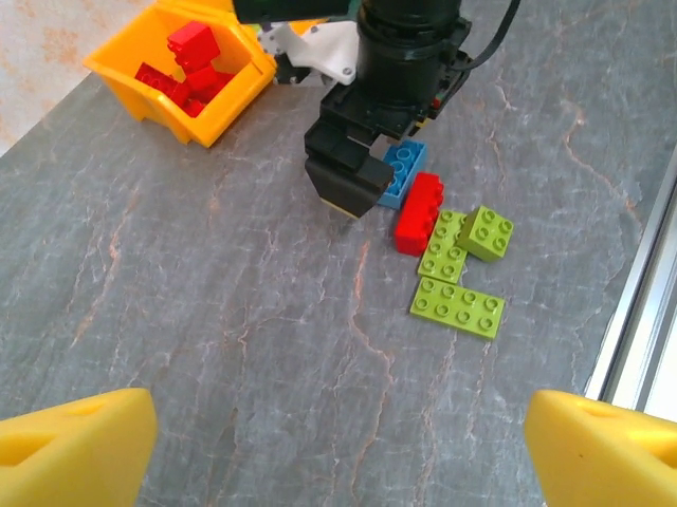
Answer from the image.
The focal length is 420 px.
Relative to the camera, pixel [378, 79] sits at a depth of 26 centimetres.
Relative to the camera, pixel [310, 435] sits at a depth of 30 centimetres.
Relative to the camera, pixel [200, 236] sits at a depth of 41 centimetres.
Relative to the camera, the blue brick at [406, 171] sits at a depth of 38 centimetres.
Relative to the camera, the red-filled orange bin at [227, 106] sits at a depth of 44 centimetres.
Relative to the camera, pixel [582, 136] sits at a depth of 37 centimetres.
